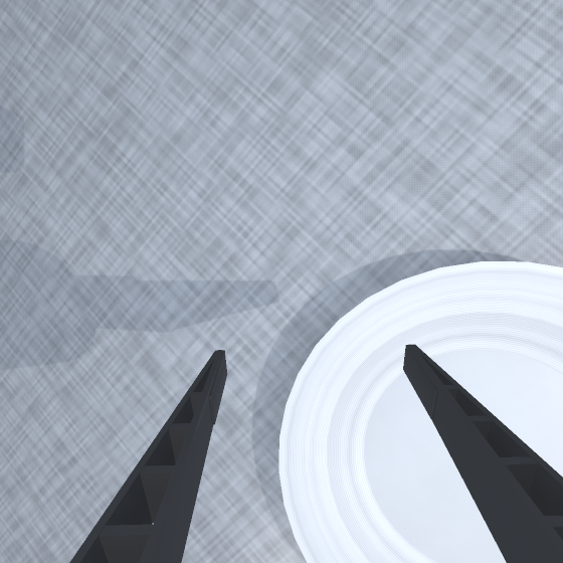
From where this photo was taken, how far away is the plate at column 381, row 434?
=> Looks like 195 mm.
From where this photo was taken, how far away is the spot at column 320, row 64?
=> Looks like 203 mm.
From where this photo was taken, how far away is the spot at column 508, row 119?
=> Looks like 180 mm.
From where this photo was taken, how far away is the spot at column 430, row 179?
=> Looks like 190 mm.
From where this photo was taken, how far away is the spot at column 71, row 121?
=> Looks like 245 mm.
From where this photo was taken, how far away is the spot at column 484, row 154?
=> Looks like 183 mm.
